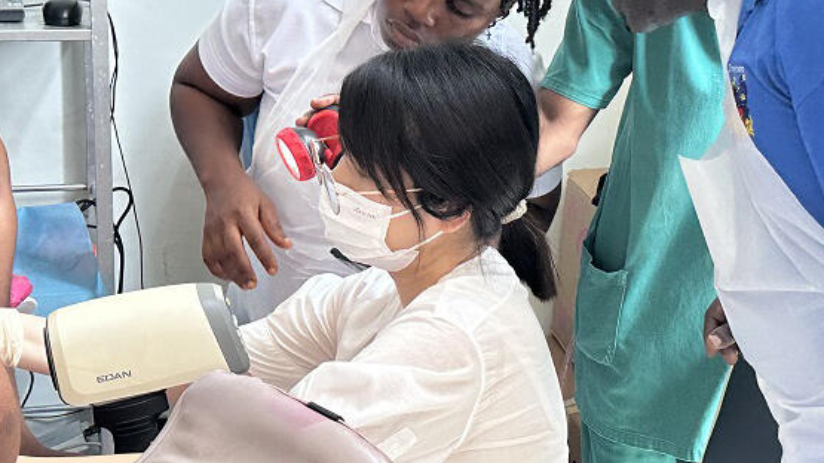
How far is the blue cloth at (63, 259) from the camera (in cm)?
248.0
